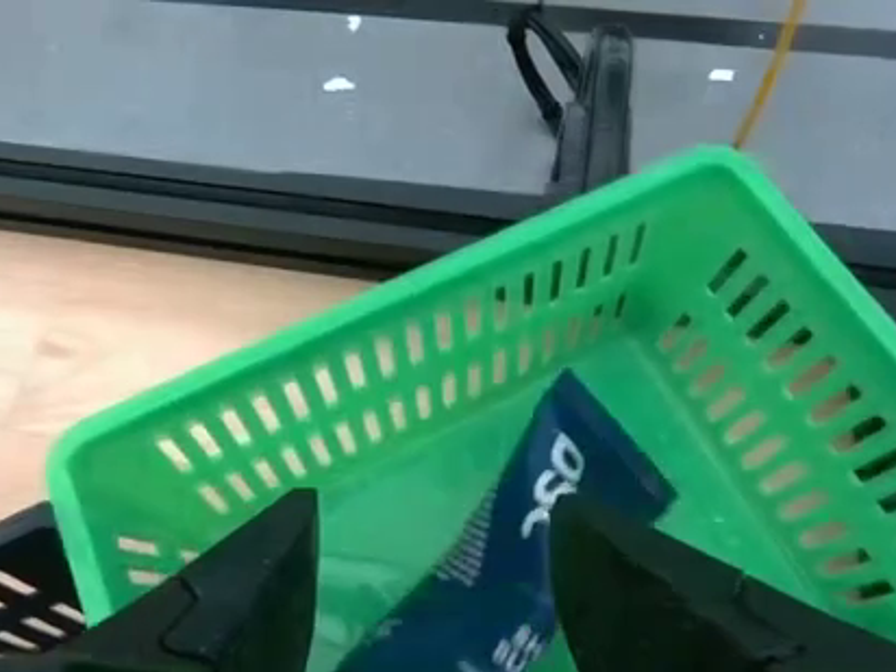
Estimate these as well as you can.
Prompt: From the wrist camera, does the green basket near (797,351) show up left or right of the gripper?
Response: right

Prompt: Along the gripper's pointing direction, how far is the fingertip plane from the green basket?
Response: 49 millimetres

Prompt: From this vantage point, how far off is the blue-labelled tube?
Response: 150 millimetres

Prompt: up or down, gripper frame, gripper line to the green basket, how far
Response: up by 11 millimetres

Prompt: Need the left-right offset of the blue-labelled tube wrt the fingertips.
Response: right by 19 millimetres

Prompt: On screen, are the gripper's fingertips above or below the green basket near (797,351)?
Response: below

